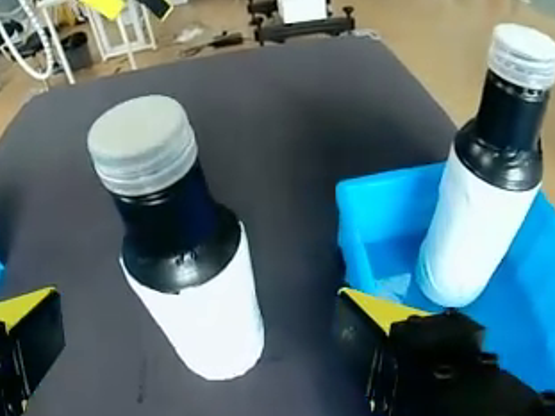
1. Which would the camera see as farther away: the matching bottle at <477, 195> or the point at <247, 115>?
point at <247, 115>
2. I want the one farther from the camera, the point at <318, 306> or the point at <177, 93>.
point at <177, 93>
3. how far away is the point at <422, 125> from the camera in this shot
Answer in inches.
17
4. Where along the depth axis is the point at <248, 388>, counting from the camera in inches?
10
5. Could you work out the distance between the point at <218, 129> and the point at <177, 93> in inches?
5
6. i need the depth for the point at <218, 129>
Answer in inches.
18
